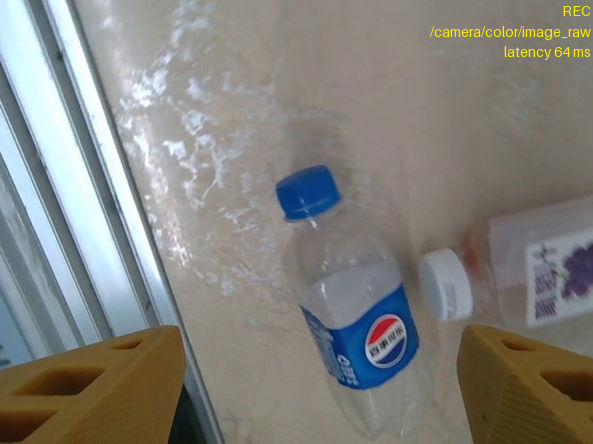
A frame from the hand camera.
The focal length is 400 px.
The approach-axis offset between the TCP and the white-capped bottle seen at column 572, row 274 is 4.3 inches.
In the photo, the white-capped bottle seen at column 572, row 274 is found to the right of the gripper.
